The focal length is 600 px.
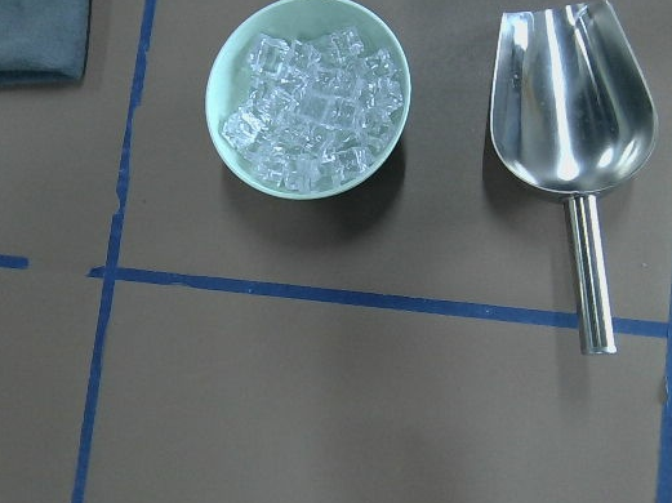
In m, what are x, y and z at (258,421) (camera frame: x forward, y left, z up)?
(0.424, 0.055, -0.121)

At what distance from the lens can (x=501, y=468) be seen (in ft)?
1.276

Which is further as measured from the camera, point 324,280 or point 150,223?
point 150,223

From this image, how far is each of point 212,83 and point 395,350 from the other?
0.715ft

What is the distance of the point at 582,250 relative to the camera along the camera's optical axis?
0.347m

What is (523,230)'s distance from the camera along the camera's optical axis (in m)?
0.403

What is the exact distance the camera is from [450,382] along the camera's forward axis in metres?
0.401

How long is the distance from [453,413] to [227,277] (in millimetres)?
187

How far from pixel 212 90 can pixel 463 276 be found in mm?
210

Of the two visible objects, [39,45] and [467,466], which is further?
[39,45]

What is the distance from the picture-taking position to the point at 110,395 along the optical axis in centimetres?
44.8

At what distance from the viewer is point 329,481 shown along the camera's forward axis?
0.410m

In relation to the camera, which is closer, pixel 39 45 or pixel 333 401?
pixel 333 401

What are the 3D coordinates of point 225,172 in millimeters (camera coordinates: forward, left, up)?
(450, 83, 60)

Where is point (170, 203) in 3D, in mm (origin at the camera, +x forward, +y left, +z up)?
(456, 125, 37)

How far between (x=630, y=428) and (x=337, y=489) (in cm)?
19.6

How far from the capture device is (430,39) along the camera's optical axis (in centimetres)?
43.1

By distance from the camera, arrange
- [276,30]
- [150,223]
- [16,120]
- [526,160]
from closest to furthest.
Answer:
1. [526,160]
2. [276,30]
3. [150,223]
4. [16,120]

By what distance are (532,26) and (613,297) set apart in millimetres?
189

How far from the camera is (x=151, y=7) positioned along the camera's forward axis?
0.477 m

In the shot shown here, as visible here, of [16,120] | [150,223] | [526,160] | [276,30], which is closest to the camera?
[526,160]

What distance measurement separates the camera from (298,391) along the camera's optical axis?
0.421m

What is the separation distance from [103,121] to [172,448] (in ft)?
0.843
